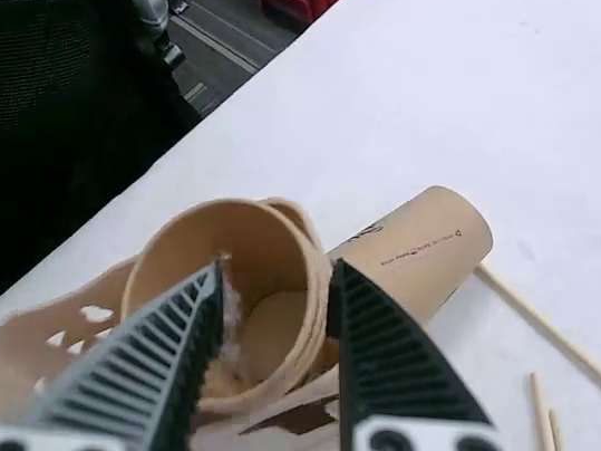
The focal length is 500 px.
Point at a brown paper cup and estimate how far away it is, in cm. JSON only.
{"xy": [419, 252], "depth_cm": 27.7}
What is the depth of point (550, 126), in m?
0.357
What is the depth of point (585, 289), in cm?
29.8
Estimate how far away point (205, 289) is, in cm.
12.0
